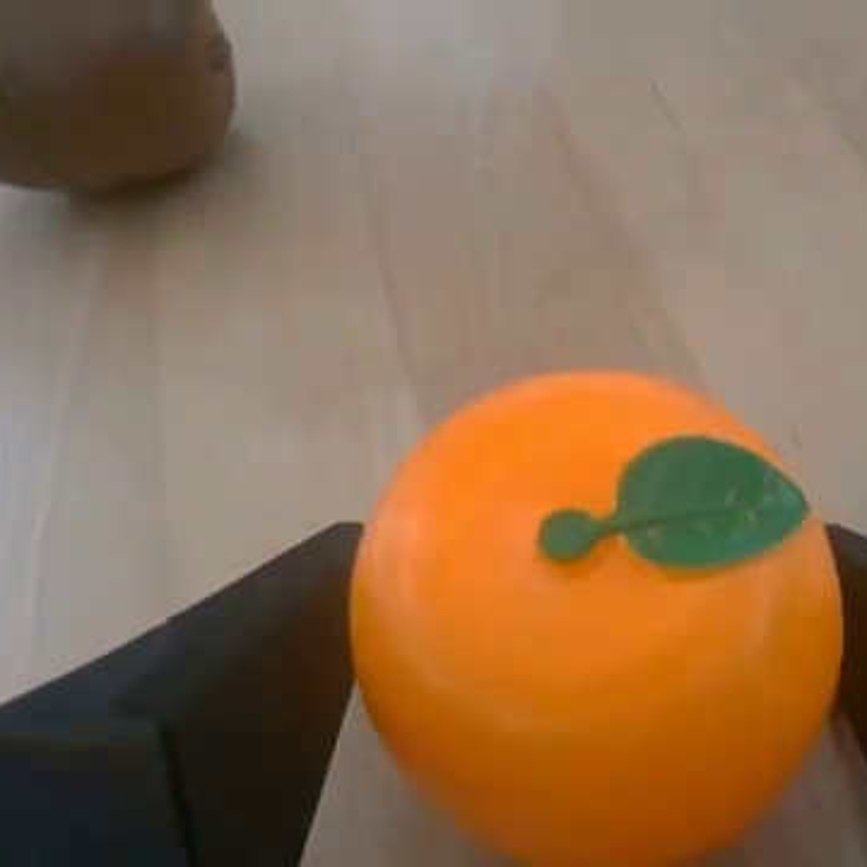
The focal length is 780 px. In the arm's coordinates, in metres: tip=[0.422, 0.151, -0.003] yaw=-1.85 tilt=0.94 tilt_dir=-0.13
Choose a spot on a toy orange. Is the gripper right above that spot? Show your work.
Toy orange: pixel (591, 612)
Going straight down, the gripper lands at: (604, 557)
Gap right in the picture ~ 0.002 m
Gap up in the picture ~ -0.020 m
Picture right, in the arm's axes = (cos(yaw), sin(yaw)) = (cos(-1.85), sin(-1.85)) = (-0.276, -0.961)
Picture up, in the arm's axes = (-sin(yaw), cos(yaw)) = (0.961, -0.276)
Move = gap right * picture right + gap up * picture up = 0.002 * (-0.276, -0.961) + (-0.020) * (0.961, -0.276) = (-0.020, 0.004) m
Target = tip + move = (0.422, 0.151) + (-0.020, 0.004) = (0.402, 0.155) m
Distance to move = sqrt((-0.020)**2 + 0.004**2) = 0.02040 m
Lined up (within 0.02 m)? 0.02040 >= 0.02, so no
